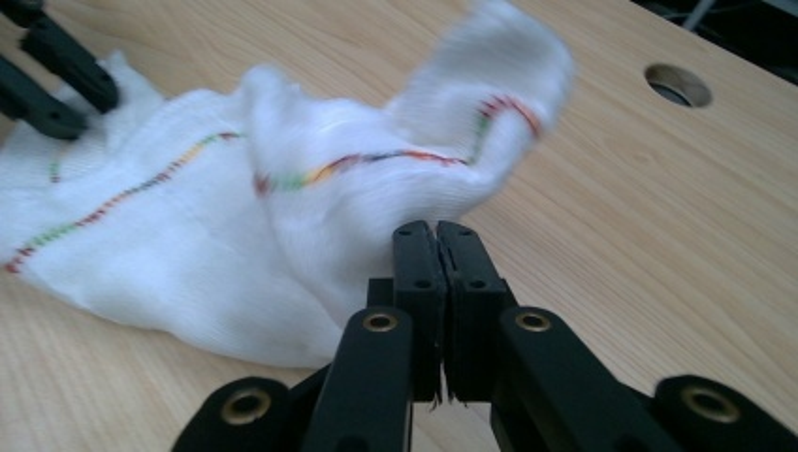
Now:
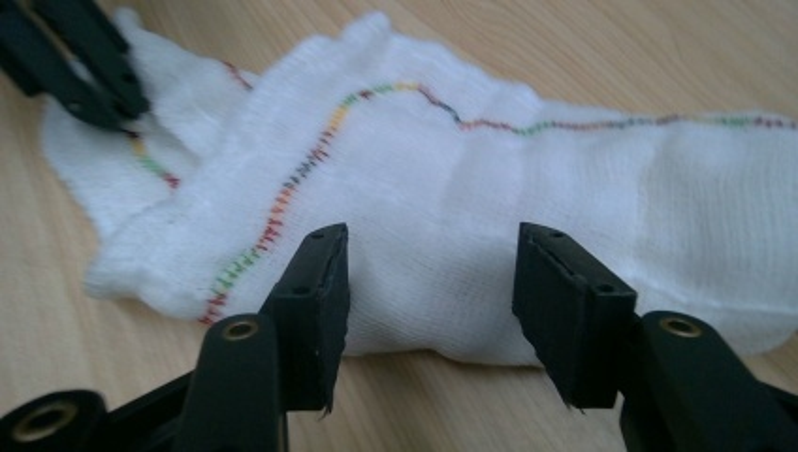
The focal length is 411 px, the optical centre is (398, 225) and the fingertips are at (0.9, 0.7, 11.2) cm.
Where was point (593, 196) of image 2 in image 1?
[275, 221]
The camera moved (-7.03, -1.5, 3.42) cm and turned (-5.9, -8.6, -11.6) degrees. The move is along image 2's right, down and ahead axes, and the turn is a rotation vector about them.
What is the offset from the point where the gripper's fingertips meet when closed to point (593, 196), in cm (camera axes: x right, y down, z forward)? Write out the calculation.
Match in image 1: (275, 221)
Lens distortion: small
With the camera's turn undone = (275, 221) rotated by (5.9, 8.6, 11.6) degrees = (346, 161)
Parallax in x = 346 - 593 = -247 px
Pixels from centre = 346 - 398 = -52 px
Depth = (focal length × move right - pixels from centre × move ahead) / parallax = (411 × (-7.03) - (-52) × 3.42) / (-247) = (-2889.33 - (-177.84)) / (-247) = -2711.49 / (-247) = 11.0 cm
Right of the camera = (x - centre x) × depth / focal length = (593 - 398) × 11.0 / 411 = 5.2 cm
Down from the camera = (y - centre y) × depth / focal length = (196 - 225) × 11.0 / 411 = -0.8 cm
Offset = (right, down, depth) - fingertips = (5.2, -0.8, 11.0) - (0.9, 0.7, 11.2) = (4.3, -1.5, -0.2) cm
Between the fingers? maybe
